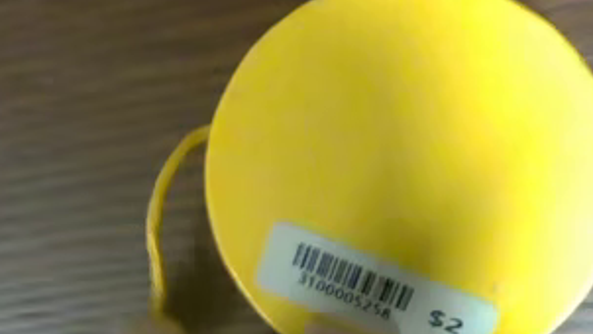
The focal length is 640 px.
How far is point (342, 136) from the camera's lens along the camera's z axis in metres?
0.078

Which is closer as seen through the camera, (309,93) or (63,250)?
(309,93)

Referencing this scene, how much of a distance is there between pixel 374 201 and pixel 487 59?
21mm

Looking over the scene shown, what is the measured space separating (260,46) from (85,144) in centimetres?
3.4

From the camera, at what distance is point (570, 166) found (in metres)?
0.073

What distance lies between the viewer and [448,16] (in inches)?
2.86

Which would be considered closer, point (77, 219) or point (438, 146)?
point (438, 146)

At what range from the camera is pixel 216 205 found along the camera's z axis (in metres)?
0.082

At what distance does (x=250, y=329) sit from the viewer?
0.098 m

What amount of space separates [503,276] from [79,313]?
66mm

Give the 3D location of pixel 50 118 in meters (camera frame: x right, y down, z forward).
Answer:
(-0.037, -0.007, 0.095)

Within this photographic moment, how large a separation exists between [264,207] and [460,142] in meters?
0.026

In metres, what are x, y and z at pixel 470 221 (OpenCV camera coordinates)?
(0.021, 0.007, 0.076)

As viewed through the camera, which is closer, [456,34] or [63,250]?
[456,34]

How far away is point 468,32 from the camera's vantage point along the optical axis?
0.238 ft

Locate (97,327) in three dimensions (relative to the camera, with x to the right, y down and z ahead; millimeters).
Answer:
(-32, 26, 102)

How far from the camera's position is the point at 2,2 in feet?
0.303

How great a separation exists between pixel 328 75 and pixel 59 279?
5.6 centimetres

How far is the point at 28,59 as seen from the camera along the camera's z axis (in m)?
0.094

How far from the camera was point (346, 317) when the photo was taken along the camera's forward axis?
0.082 meters

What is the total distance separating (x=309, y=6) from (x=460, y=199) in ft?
0.095
